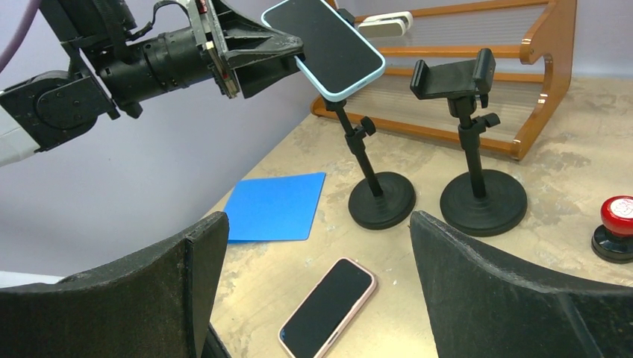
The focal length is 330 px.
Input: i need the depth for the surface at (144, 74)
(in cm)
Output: Around 33.0 cm.
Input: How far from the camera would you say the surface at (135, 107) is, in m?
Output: Around 0.359 m.
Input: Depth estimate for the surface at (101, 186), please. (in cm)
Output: Around 62.9 cm.
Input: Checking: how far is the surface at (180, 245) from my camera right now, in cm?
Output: Around 10.1 cm.
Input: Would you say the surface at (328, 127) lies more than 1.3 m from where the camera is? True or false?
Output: False.
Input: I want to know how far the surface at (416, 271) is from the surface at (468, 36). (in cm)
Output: Around 41.3 cm.
